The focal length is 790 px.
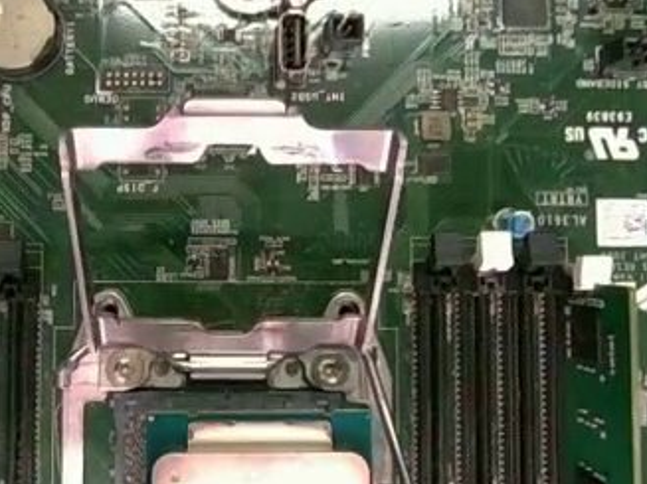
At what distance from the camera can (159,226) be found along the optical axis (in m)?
0.181

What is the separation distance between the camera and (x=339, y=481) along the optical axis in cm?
15.5

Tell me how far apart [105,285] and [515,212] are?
0.097 metres

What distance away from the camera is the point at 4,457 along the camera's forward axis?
0.173 m

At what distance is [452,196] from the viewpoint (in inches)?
7.55

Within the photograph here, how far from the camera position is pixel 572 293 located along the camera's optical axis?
7.24 inches

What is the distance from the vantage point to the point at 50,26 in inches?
6.78

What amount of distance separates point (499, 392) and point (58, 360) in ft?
0.332

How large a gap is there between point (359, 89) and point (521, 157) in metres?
0.042

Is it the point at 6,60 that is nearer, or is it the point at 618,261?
the point at 6,60

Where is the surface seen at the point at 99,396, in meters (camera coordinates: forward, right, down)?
(0.176, -0.051, 0.035)

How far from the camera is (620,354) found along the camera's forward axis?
166 mm

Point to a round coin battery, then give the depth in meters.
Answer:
(16, 28), 0.172 meters

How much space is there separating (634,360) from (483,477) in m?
0.047

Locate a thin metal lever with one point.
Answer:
[388,431]

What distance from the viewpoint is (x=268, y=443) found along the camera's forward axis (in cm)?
15.7

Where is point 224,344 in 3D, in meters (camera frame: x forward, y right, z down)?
(0.178, -0.023, 0.023)

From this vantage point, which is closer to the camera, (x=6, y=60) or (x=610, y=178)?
(x=6, y=60)
